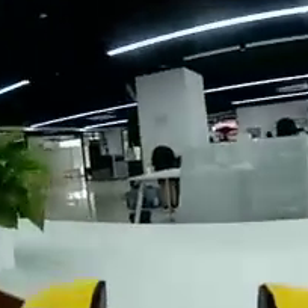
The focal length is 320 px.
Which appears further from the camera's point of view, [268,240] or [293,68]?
[293,68]

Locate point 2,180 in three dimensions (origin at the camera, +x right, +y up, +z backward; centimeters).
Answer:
(-32.4, -5.8, -62.4)

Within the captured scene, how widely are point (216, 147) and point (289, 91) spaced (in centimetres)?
423.7

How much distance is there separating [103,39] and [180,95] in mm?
1756

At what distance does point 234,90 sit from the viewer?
5.033 m

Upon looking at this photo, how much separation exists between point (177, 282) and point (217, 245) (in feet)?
0.705

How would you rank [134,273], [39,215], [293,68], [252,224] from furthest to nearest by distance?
1. [293,68]
2. [252,224]
3. [39,215]
4. [134,273]

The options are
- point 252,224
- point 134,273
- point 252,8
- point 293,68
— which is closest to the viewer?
point 134,273

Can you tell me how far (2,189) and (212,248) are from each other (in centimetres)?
48.4

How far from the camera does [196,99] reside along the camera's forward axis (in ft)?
16.981

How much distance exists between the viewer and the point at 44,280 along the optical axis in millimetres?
590

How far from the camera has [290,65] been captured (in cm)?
472.4

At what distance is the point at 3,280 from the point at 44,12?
310.8cm

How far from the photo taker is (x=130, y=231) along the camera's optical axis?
96.1 cm

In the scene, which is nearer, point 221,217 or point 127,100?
point 221,217

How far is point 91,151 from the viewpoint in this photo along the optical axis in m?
4.987

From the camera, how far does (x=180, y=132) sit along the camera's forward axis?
5.083 meters

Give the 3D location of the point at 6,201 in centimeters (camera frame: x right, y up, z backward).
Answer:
(-31.1, -10.1, -61.6)

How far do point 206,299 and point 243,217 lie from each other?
0.567m

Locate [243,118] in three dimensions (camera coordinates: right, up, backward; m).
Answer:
(1.437, 0.566, -4.936)

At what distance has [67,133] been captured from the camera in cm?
498.9

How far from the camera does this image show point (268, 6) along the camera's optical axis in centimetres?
313.3

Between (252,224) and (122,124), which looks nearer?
(252,224)
